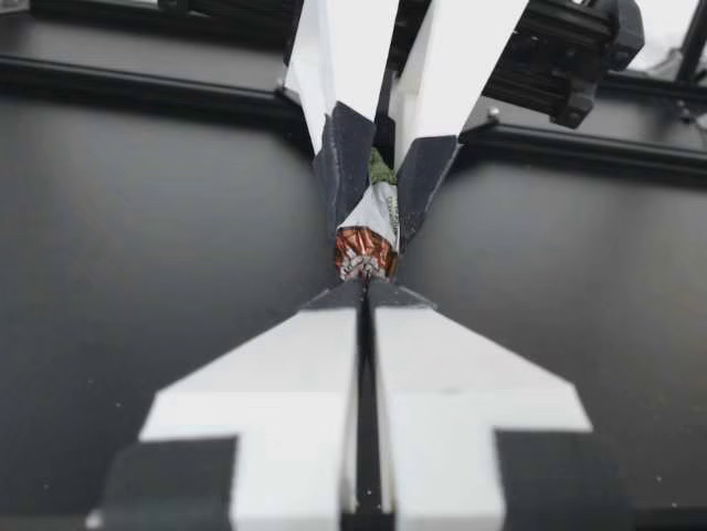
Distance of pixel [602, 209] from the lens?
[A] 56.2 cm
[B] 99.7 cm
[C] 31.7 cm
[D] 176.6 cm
[A]
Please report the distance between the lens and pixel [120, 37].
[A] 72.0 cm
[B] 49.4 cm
[A]
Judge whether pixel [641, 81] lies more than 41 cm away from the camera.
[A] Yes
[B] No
[A]
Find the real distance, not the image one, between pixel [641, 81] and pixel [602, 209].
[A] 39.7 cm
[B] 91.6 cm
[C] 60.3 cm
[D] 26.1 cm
[D]
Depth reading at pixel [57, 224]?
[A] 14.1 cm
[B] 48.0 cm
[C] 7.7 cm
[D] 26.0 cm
[B]
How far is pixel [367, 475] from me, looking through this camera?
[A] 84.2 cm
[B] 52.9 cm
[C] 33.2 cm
[C]
